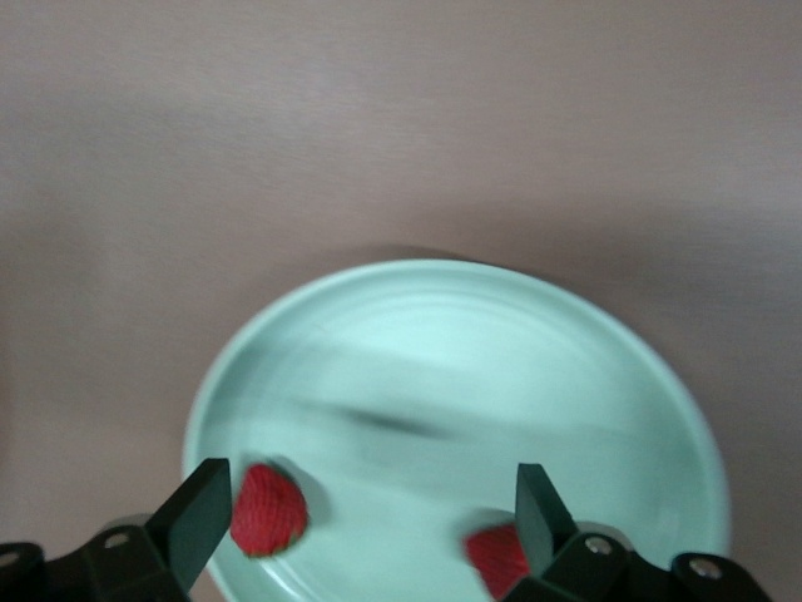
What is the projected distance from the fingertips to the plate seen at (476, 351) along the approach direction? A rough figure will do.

approximately 25 millimetres

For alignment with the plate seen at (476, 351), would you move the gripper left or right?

right

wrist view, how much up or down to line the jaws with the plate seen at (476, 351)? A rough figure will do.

up: 43 millimetres

